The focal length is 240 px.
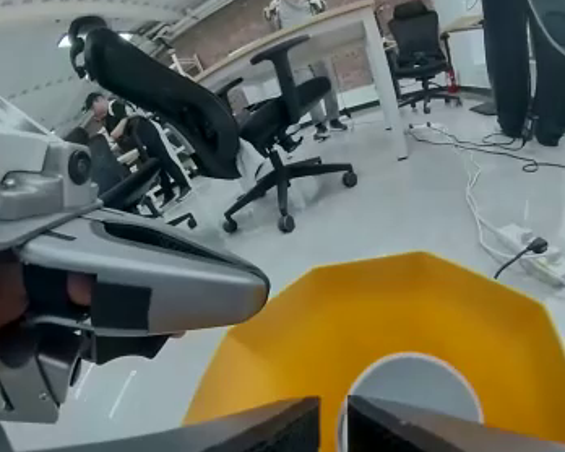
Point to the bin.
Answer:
(301, 340)

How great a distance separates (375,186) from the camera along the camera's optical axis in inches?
39.76

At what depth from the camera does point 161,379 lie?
22.38 inches

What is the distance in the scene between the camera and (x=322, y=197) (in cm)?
112.8

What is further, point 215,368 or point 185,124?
point 185,124

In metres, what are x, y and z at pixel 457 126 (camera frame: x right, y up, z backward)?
(1.134, 0.740, -1.399)

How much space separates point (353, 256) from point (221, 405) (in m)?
0.580

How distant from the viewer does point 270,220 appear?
1.159m

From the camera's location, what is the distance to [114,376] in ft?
2.179

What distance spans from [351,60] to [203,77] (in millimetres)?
3228

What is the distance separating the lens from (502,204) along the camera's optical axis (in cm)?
57.3

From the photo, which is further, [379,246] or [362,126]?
[362,126]

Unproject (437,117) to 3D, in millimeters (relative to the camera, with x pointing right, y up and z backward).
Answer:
(1206, 943, -1734)

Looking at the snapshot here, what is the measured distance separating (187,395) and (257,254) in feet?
1.775

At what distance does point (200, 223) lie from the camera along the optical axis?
66.25 inches

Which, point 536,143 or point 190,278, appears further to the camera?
point 536,143

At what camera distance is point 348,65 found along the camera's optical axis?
3.550m

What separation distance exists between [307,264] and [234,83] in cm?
107.8
